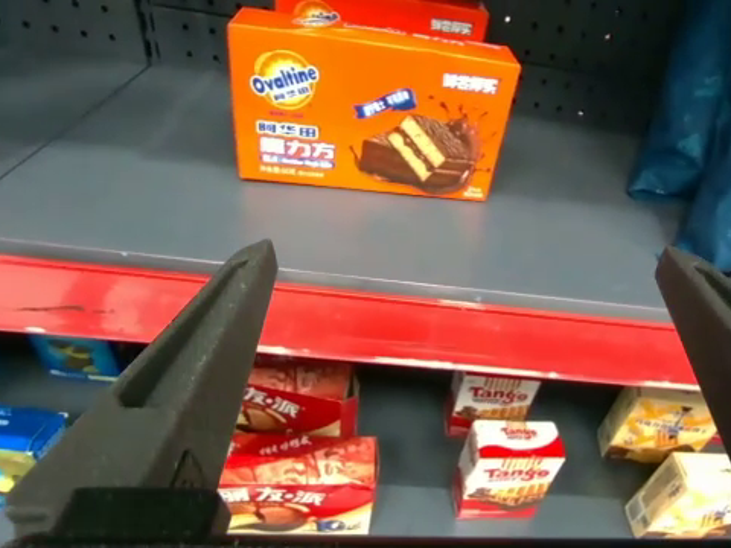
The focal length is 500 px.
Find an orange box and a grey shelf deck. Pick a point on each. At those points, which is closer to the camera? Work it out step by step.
Orange box: at (370, 107), depth ~ 31.5 cm
Grey shelf deck: at (401, 405), depth ~ 69.3 cm
Depths: 31.5 < 69.3
Closer to the camera: orange box
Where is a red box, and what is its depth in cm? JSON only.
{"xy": [303, 390], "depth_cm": 55.6}
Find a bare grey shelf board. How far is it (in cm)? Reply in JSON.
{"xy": [130, 197], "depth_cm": 31.0}
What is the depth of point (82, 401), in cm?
60.3
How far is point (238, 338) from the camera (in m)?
0.098
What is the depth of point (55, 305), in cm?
26.2
